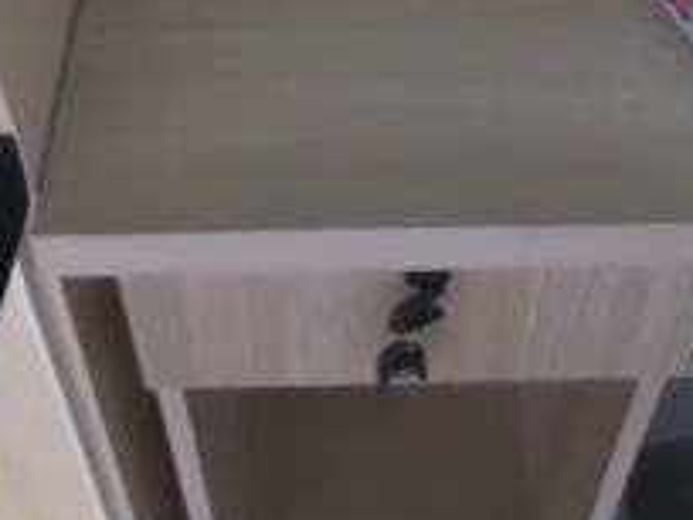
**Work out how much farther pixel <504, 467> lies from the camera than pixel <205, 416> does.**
My estimate is 31.6 centimetres.

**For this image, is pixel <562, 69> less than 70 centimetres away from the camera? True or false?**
true

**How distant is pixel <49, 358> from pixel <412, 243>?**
Around 18.9 centimetres, point to point.

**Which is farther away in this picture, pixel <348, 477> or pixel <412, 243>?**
Pixel <348, 477> is more distant.

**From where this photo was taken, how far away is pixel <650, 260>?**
Approximately 48.4 centimetres.

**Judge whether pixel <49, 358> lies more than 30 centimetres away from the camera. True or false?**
true

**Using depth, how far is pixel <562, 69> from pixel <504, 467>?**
55.2 centimetres

